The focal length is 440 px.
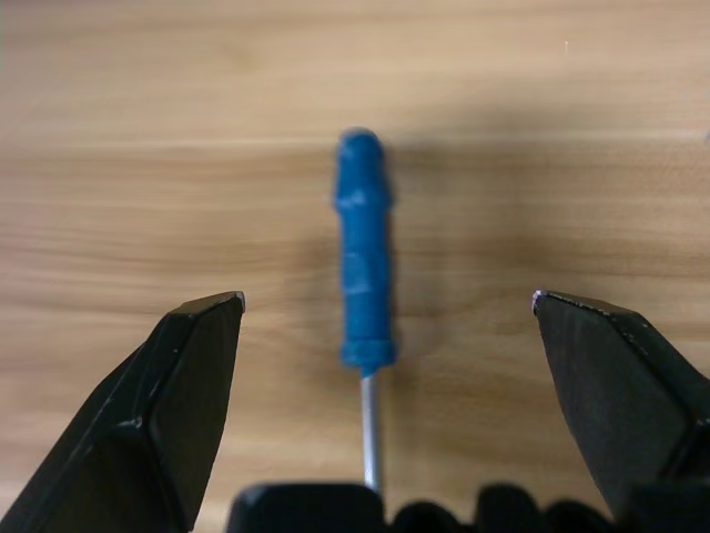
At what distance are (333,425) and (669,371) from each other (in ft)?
0.33

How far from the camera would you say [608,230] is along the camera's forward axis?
0.15 m

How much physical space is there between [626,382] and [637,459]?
0.01 metres

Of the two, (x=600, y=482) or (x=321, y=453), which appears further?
(x=321, y=453)

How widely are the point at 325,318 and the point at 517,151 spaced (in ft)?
0.32

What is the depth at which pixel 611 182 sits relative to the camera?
159 mm

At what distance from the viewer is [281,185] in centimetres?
18.1

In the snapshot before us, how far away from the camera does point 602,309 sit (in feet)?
0.26

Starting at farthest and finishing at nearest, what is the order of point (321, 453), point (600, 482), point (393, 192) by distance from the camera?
point (393, 192) → point (321, 453) → point (600, 482)

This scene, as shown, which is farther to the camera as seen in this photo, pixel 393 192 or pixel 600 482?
pixel 393 192

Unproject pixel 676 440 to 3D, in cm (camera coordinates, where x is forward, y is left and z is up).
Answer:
(6.2, -4.6, -2.5)

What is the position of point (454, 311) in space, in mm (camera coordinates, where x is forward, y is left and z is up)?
(152, -34, -15)

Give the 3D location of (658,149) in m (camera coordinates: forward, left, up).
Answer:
(0.160, -0.113, 0.044)

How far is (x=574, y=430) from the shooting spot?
86 mm

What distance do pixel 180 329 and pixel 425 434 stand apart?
92mm

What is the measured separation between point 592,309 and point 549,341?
18mm

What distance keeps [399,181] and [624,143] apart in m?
0.09

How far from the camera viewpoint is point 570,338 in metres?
0.09

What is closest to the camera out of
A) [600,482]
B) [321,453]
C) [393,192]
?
[600,482]

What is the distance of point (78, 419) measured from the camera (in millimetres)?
62

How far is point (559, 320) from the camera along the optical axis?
92mm

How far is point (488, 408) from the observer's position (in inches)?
5.40
